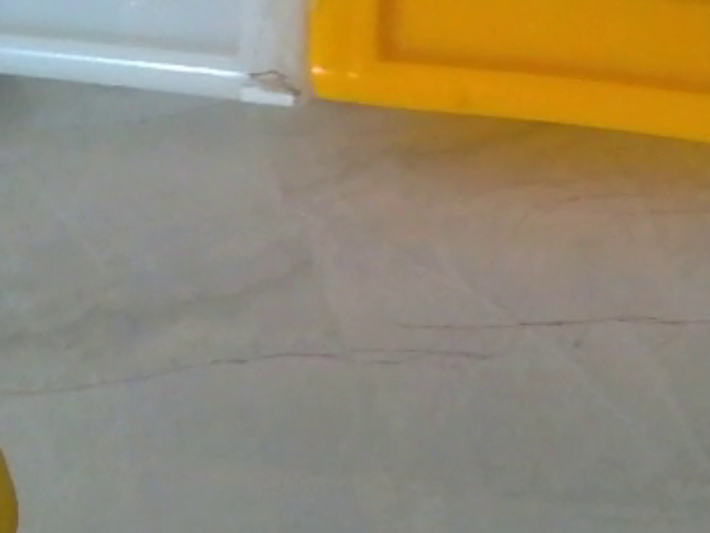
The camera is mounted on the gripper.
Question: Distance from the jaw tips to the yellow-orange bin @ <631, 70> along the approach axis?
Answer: 83 millimeters

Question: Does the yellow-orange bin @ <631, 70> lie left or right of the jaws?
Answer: Right

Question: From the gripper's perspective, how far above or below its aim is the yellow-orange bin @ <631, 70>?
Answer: 22 millimeters up

